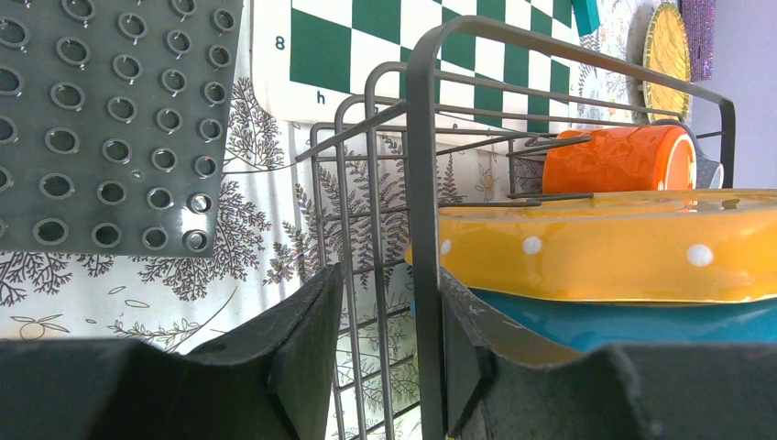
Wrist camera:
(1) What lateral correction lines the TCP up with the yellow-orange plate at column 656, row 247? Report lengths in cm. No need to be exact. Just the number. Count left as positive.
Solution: -9
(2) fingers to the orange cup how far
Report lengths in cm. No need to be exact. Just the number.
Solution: 23
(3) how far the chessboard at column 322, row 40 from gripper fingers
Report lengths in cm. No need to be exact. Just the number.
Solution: 14
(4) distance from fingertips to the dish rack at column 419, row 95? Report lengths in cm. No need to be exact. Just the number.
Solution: 7
